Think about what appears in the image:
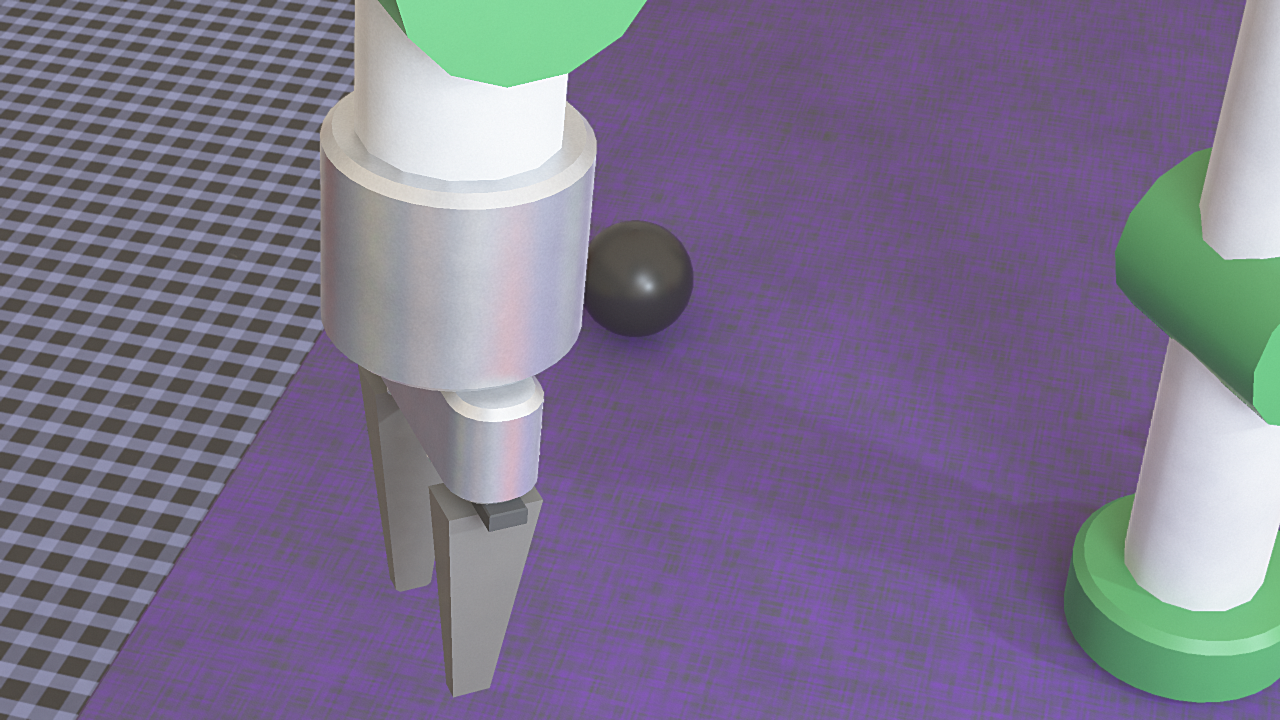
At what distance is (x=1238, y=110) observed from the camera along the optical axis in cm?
70.0

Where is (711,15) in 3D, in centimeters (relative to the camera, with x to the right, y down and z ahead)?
(4.4, -21.0, 126.2)

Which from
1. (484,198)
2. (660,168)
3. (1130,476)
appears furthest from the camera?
(660,168)

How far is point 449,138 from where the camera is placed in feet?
1.719

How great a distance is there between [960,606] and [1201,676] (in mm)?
105

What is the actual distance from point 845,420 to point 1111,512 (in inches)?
5.75

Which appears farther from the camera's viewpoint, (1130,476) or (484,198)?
(1130,476)

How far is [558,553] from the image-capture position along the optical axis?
894 mm

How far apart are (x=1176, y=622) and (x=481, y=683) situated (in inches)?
12.46

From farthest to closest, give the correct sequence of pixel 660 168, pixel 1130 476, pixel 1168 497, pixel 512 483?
pixel 660 168
pixel 1130 476
pixel 1168 497
pixel 512 483

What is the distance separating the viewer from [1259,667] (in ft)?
2.689

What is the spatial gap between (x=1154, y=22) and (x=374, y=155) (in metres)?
0.833

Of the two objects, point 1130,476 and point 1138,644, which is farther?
point 1130,476

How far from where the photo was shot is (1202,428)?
0.770m

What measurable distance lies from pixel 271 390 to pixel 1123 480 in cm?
135.3

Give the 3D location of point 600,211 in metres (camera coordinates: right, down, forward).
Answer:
(-0.021, -0.079, 1.097)

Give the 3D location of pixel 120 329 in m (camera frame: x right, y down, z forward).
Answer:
(-0.559, -0.033, 2.224)

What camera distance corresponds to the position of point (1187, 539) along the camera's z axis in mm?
803

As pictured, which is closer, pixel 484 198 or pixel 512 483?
pixel 484 198

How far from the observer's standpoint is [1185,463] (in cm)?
78.4

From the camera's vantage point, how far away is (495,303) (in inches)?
21.47

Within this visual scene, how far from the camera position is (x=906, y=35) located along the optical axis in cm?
124.5

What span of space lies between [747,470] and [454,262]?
1.379ft
